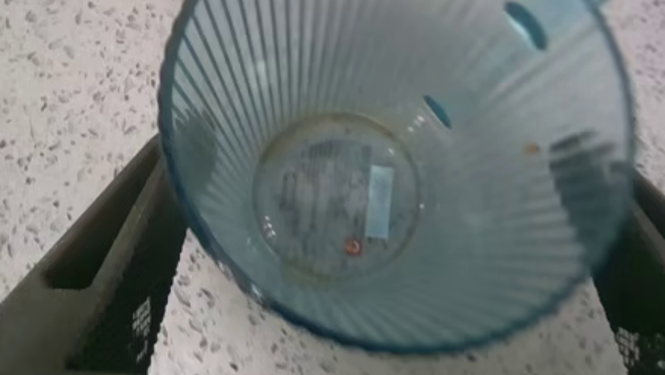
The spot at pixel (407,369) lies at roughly 18 cm from the camera.
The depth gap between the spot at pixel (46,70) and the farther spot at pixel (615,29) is 3 cm.
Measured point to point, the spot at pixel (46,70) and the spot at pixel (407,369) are 18 cm apart.
